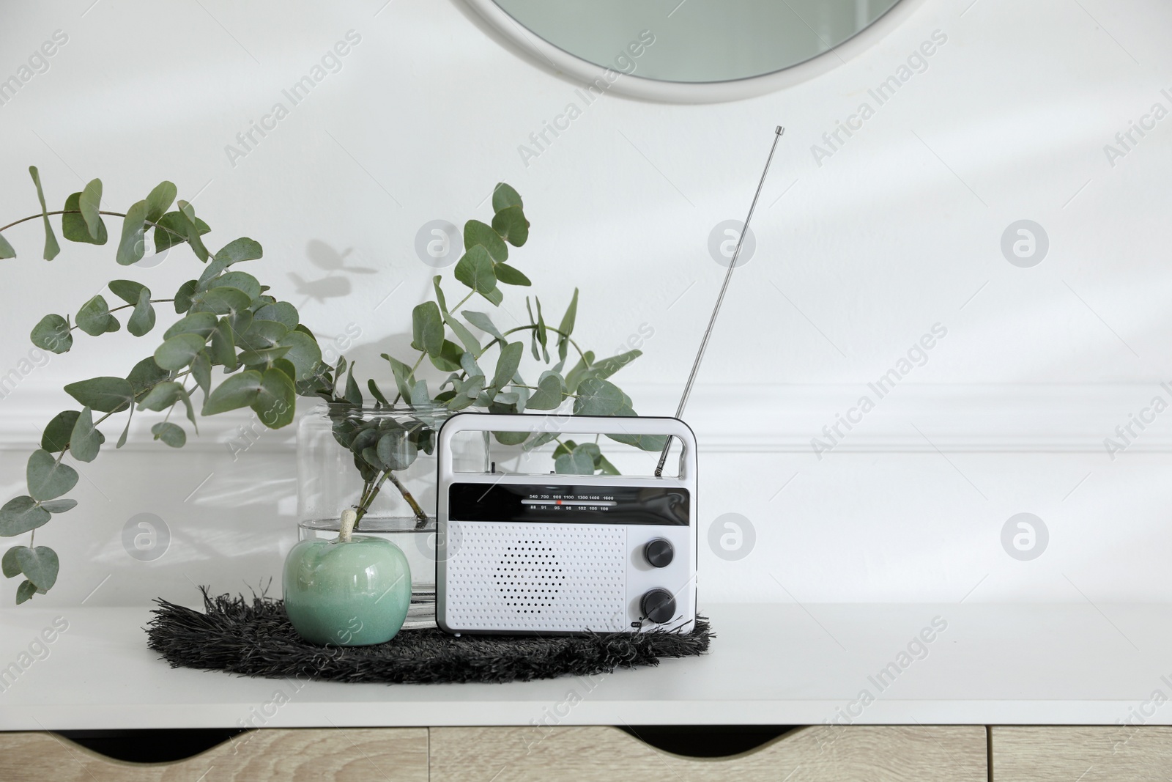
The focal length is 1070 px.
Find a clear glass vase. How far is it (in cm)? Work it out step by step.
Pixel: (378, 483)
Edge pixels: (328, 404), (434, 619)
Apparent span = √((434 − 328)² + (619 − 404)²) = 240 px
True span ≈ 18.0 cm
Distance from the camera = focal length × true span ÷ apparent span = 1070 × 18.0 ÷ 240 = 80.2 cm
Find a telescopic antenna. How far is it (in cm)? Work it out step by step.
Pixel: (718, 305)
Edge pixels: (655, 474), (779, 125)
Apparent span = √((779 − 655)² + (474 − 125)²) = 370 px
True span ≈ 28.1 cm
Distance from the camera = focal length × true span ÷ apparent span = 1070 × 28.1 ÷ 370 = 81.3 cm
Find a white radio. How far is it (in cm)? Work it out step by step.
Pixel: (565, 539)
Edge pixels: (439, 537), (694, 539)
Apparent span = √((694 − 439)² + (539 − 537)²) = 255 px
True span ≈ 17.7 cm
Distance from the camera = focal length × true span ÷ apparent span = 1070 × 17.7 ÷ 255 = 74.3 cm
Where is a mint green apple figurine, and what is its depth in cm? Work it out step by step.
Pixel: (347, 588)
Edge pixels: (284, 586), (410, 588)
Apparent span = √((410 − 284)² + (588 − 586)²) = 126 px
True span ≈ 8.6 cm
Distance from the camera = focal length × true span ÷ apparent span = 1070 × 8.6 ÷ 126 = 73.0 cm
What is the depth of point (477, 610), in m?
0.74
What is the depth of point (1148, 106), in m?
0.98
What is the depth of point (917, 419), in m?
0.96
